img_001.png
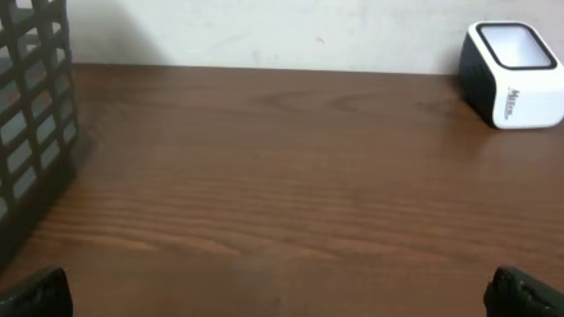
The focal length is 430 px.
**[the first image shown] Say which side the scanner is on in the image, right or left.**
right

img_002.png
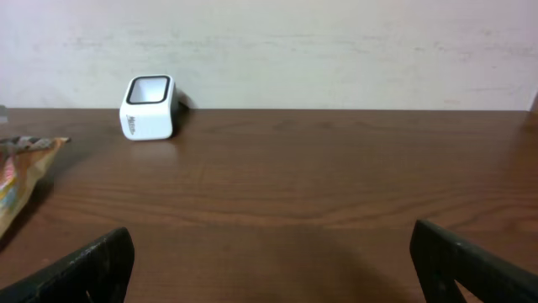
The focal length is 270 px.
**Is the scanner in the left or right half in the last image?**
left

